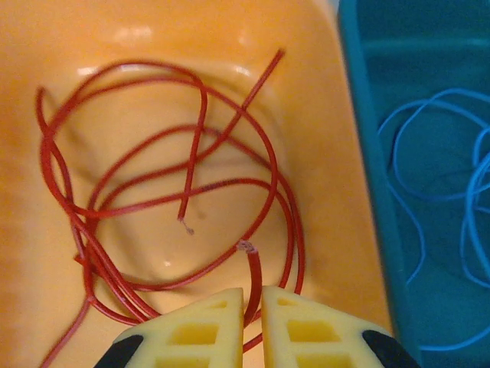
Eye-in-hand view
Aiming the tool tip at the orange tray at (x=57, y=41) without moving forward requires 9 centimetres to the left and 7 centimetres up.
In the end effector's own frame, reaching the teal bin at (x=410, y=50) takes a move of 10 centimetres to the right, 7 centimetres up and 13 centimetres forward.
